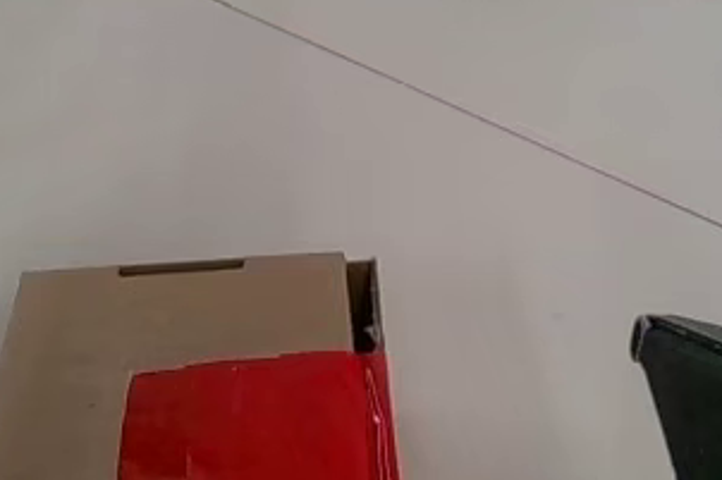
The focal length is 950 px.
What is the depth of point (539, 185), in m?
0.359
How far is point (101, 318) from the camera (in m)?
0.242
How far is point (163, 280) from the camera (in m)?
0.252
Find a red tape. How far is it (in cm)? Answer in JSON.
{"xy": [245, 442], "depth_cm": 20.6}
